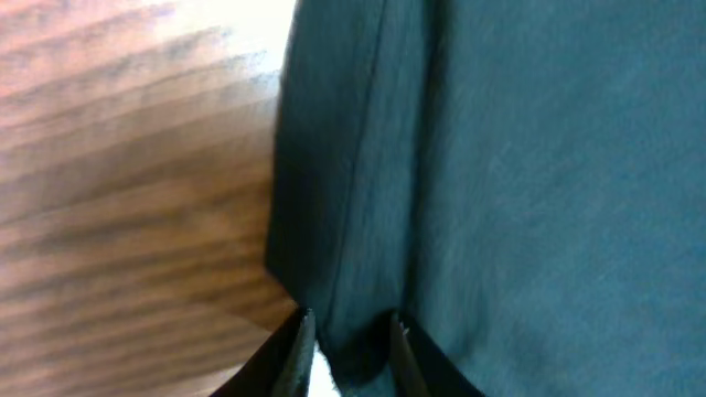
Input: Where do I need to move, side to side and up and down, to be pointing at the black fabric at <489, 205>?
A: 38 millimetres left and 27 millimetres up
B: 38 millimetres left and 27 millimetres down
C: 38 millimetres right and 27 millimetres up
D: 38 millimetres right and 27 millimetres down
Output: C
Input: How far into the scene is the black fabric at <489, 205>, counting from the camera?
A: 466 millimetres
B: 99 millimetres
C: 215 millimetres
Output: B
